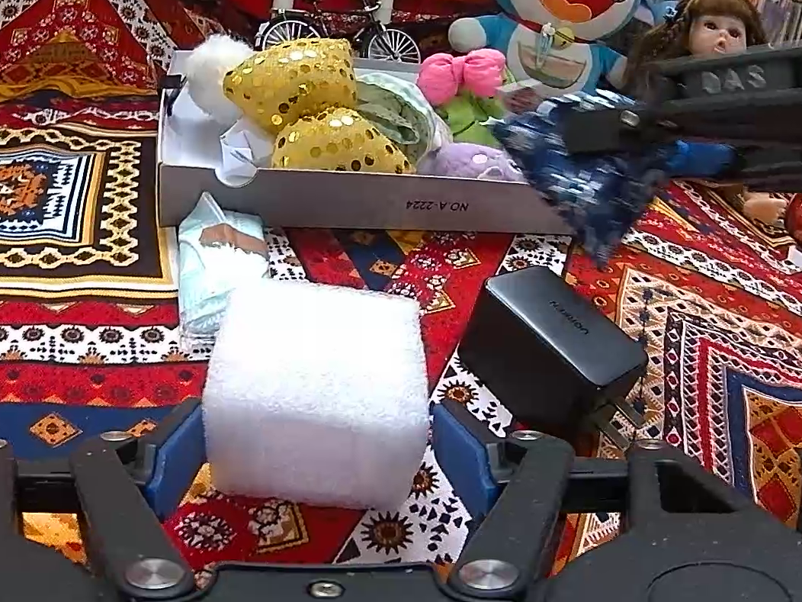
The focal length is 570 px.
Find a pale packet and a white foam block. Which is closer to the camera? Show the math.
Pale packet: pixel (219, 256), depth ~ 24.6 cm
White foam block: pixel (318, 390), depth ~ 12.8 cm
Depths: 12.8 < 24.6
Closer: white foam block
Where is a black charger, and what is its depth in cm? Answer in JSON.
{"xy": [554, 352], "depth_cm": 19.1}
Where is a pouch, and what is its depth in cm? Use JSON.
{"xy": [588, 180], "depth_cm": 19.8}
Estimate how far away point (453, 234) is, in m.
0.318
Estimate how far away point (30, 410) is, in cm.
17.5
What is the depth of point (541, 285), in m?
0.223
